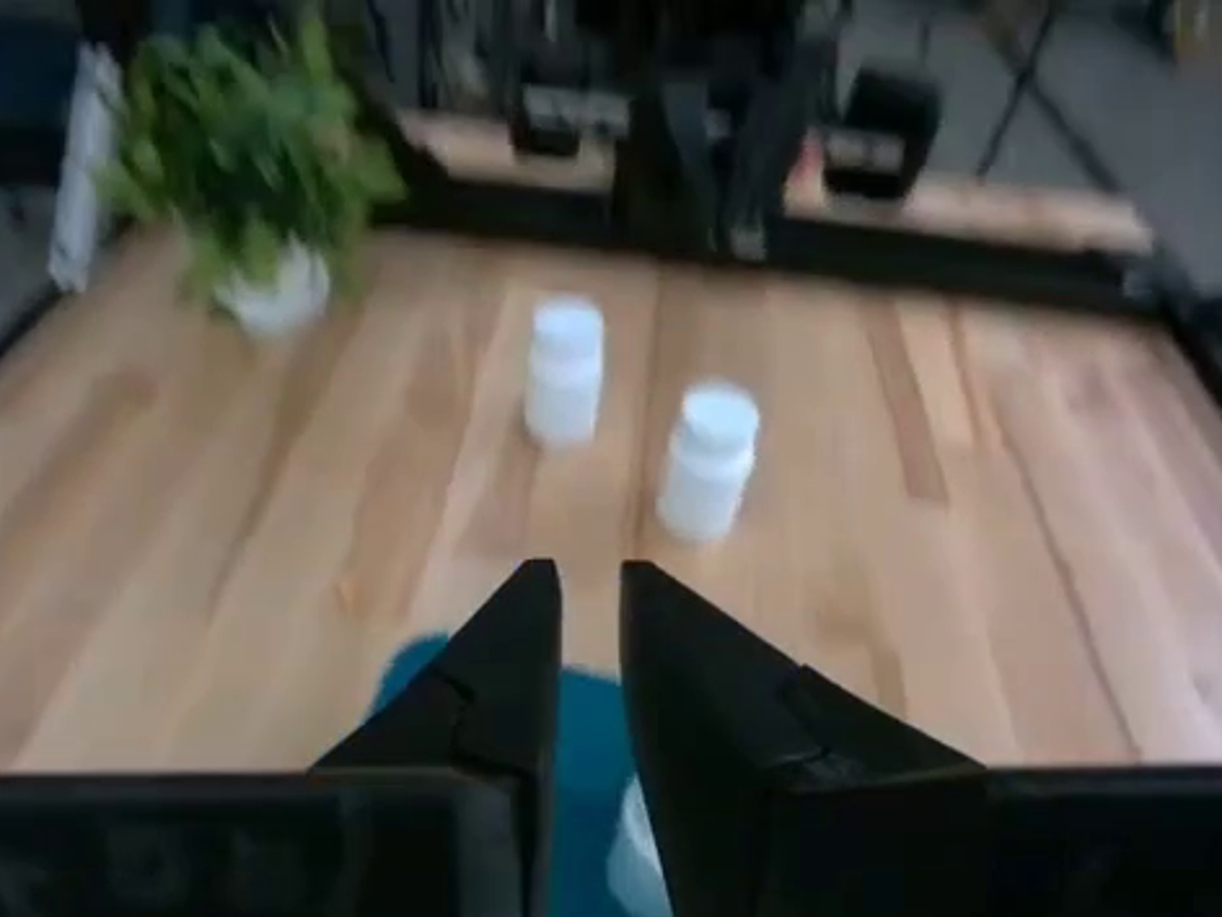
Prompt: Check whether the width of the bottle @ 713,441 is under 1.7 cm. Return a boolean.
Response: False

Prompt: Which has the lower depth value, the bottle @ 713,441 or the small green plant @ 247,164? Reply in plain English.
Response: Looking at the bottle @ 713,441 and the small green plant @ 247,164, what sits nearer the lens is the bottle.

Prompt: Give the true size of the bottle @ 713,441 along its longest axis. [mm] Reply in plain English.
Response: Lengthwise, the bottle @ 713,441 comes in at around 80 mm.

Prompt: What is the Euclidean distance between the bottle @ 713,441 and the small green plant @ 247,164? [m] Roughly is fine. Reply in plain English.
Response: As the crow flies, the bottle @ 713,441 to the small green plant @ 247,164 is 0.28 m.

